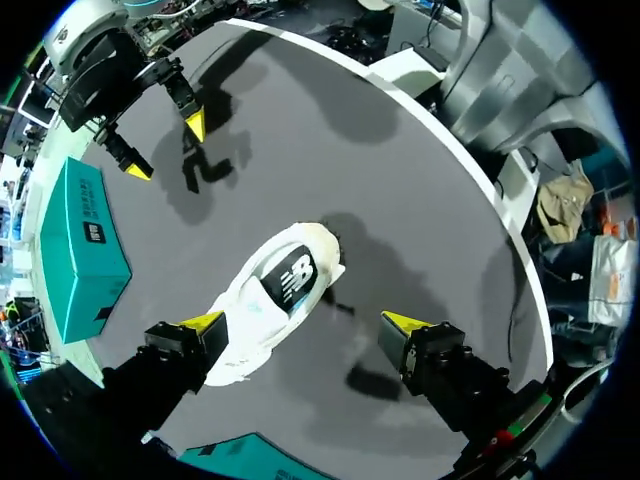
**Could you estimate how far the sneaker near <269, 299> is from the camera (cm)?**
20.2

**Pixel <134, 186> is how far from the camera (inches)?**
13.0

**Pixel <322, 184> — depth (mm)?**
306

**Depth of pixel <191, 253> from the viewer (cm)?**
30.7

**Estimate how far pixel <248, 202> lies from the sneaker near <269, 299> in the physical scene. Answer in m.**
0.167

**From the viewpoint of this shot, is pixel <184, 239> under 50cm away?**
Yes.

